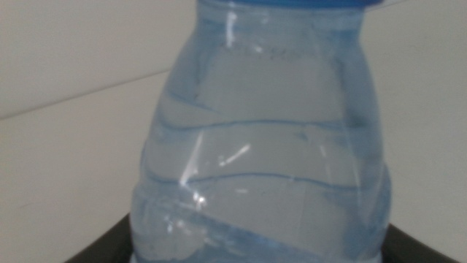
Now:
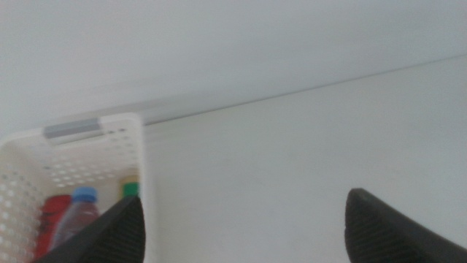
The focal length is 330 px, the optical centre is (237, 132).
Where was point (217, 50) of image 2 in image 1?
out of view
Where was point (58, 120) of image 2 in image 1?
out of view
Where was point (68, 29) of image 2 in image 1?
out of view
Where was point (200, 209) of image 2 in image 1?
out of view
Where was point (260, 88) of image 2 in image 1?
[97, 60]
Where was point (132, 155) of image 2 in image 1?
out of view
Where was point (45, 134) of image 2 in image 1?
out of view
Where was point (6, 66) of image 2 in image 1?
out of view
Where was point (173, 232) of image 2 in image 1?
out of view
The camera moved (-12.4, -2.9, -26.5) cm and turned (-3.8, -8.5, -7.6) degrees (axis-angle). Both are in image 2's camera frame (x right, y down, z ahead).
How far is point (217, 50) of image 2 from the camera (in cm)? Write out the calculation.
Same point in image 1: out of view, so can't triangulate
Depth by eye ≈ 52.1 cm
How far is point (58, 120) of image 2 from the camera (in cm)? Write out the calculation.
Same point in image 1: out of view, so can't triangulate
Depth by eye ≈ 55.2 cm
